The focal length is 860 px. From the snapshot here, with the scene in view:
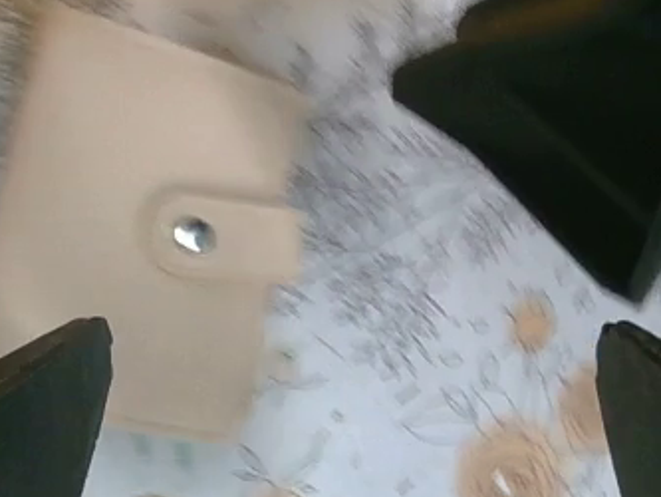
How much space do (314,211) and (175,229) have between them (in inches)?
1.91

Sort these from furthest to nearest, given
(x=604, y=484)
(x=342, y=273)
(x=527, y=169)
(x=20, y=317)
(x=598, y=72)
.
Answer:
(x=604, y=484) → (x=342, y=273) → (x=20, y=317) → (x=527, y=169) → (x=598, y=72)

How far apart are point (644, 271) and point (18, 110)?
16.1 centimetres

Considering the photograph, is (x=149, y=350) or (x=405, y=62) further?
(x=149, y=350)

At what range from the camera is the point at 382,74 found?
27.8 centimetres

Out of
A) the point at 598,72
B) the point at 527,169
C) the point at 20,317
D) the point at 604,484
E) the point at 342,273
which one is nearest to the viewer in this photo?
the point at 598,72

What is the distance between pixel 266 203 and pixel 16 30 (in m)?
0.08

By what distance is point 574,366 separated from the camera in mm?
291

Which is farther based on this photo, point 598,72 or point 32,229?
point 32,229

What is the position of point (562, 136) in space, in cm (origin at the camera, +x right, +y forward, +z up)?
(4.9, 17.6, 2.4)

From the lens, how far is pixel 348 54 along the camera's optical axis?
0.902ft

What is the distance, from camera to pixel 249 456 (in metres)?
0.25

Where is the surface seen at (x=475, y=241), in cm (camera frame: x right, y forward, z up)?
(4.9, 28.4, 0.2)

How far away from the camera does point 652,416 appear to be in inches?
4.76

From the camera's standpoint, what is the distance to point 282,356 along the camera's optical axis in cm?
25.4

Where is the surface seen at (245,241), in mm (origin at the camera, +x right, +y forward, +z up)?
(-23, 236, 2)

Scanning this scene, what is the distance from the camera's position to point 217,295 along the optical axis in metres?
0.24

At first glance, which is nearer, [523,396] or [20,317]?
[20,317]

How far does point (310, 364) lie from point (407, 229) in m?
0.05

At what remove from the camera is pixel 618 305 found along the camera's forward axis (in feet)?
0.99

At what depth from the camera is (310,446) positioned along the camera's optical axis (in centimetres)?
25.4

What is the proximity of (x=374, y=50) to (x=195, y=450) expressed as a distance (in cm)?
13.7

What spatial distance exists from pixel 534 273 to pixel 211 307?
116mm
